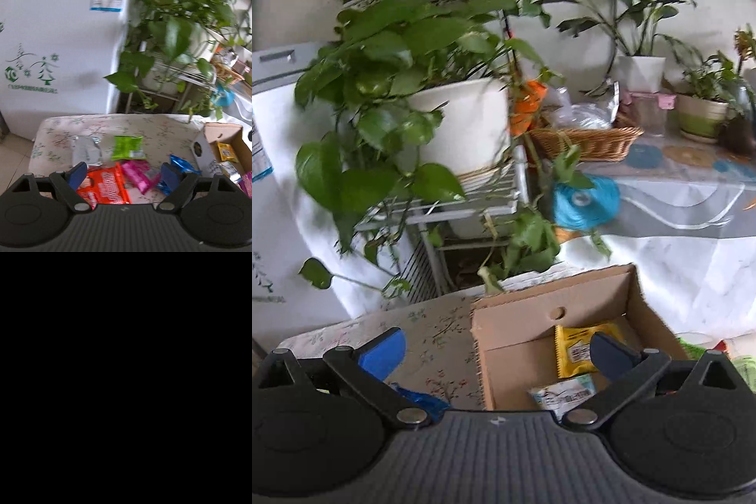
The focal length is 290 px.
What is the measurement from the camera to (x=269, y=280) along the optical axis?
0.404 metres

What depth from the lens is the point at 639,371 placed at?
0.236 ft

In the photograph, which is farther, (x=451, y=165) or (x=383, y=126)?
(x=451, y=165)

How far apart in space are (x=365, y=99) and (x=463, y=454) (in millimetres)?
307

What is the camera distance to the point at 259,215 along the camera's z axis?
0.319m

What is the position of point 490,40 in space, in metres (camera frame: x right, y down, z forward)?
(-0.015, -0.257, 0.281)

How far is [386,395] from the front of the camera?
6.2 cm

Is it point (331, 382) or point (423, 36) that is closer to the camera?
point (331, 382)

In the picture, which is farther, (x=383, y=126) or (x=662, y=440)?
(x=383, y=126)

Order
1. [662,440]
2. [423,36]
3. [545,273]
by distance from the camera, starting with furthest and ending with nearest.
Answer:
[545,273] → [423,36] → [662,440]

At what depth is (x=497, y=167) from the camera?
15.32 inches

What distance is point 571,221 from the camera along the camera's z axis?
0.441 metres

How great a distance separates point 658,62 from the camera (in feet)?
1.474

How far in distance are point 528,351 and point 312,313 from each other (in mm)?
401

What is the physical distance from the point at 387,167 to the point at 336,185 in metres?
0.065

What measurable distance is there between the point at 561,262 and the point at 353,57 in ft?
1.364

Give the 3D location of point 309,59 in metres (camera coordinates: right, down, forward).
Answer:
(-0.302, -0.309, 0.300)

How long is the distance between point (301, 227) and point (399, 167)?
0.183 m

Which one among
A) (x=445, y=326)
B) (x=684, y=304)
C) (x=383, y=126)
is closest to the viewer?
(x=383, y=126)

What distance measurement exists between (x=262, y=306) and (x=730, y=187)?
93.7 cm

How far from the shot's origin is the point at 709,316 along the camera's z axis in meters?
0.518

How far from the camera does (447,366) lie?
1.126 feet

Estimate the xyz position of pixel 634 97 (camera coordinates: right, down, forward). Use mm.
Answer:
(286, -342, 520)
